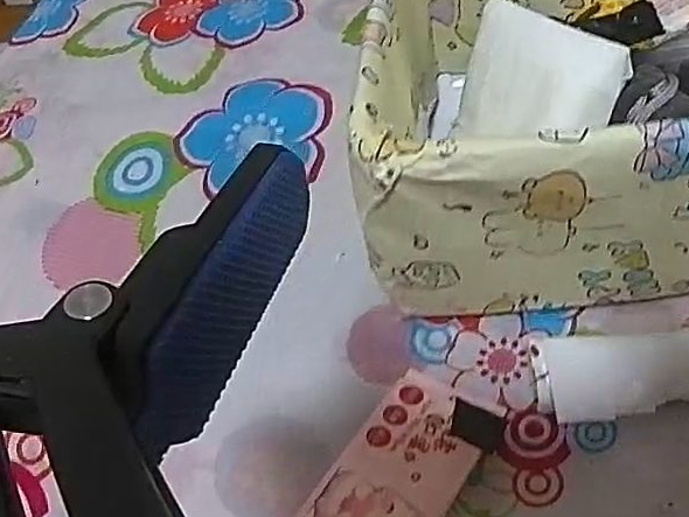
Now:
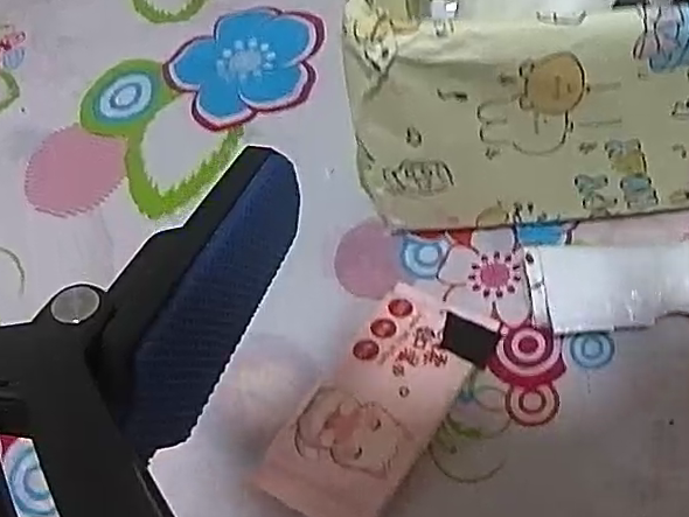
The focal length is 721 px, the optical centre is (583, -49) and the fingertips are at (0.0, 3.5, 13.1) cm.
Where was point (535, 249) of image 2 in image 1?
[540, 339]
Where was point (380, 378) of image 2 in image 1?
[392, 464]
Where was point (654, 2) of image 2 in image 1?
[657, 104]
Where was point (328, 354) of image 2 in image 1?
[343, 438]
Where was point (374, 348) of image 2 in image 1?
[386, 435]
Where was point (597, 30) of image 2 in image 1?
[598, 148]
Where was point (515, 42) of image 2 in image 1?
[518, 161]
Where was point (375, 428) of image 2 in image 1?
[389, 511]
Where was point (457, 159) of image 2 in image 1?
[463, 260]
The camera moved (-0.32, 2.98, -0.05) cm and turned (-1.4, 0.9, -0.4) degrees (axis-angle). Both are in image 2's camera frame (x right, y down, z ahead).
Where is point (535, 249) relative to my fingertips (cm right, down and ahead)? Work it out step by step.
Same point in image 1: (540, 339)
Lens distortion: too large to triangulate
Depth by eye ≈ 22.7 cm
Right of the camera ≈ -1.6 cm
Down from the camera ≈ 10.0 cm
Offset = (right, down, depth) − fingertips = (-1.6, 10.0, 22.7) − (0.0, 3.5, 13.1) = (-1.6, 6.5, 9.6) cm
Would the fingertips close on that exact spot? no
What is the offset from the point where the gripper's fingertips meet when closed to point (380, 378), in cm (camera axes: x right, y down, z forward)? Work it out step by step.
Same point in image 1: (392, 464)
Lens distortion: too large to triangulate
Depth by eye ≈ 18.8 cm
Right of the camera ≈ -6.3 cm
Down from the camera ≈ 13.2 cm
Offset = (right, down, depth) − fingertips = (-6.3, 13.2, 18.8) − (0.0, 3.5, 13.1) = (-6.3, 9.7, 5.7) cm
Would the fingertips close on that exact spot? no
